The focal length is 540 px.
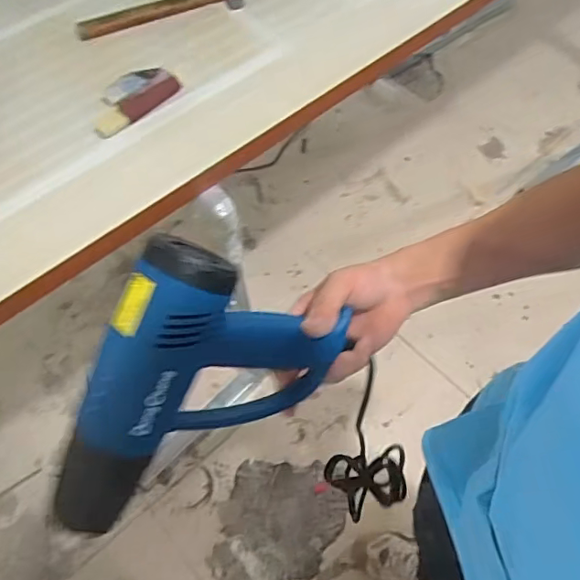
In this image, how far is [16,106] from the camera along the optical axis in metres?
0.811

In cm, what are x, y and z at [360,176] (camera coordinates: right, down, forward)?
(23.5, -37.7, 176.6)

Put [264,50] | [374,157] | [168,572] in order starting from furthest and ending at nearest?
[374,157] → [168,572] → [264,50]

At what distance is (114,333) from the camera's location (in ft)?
1.180

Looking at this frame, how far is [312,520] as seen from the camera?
129.7 centimetres

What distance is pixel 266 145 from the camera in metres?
0.806

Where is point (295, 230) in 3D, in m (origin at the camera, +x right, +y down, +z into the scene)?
(0.016, -0.182, 1.648)

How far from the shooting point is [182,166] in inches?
32.28

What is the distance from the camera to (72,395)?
1412mm

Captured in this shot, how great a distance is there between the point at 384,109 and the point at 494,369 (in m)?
0.956

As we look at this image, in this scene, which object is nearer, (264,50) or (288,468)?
(264,50)

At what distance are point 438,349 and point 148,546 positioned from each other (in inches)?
34.46

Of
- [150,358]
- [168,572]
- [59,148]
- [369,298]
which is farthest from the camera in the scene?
[168,572]

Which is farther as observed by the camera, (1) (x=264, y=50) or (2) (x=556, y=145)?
(2) (x=556, y=145)

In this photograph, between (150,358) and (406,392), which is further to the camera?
(406,392)

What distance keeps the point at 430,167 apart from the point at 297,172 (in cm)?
44.8

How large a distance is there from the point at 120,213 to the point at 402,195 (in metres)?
1.134

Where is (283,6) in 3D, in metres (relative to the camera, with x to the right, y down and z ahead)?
(-0.012, -0.507, 0.950)

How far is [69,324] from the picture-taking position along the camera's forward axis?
152.6 centimetres

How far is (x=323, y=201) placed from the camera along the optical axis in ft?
5.596

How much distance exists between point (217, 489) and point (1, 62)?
40.06 inches

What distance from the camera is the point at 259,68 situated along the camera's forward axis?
85.1 cm

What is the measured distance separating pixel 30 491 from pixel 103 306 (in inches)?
20.10
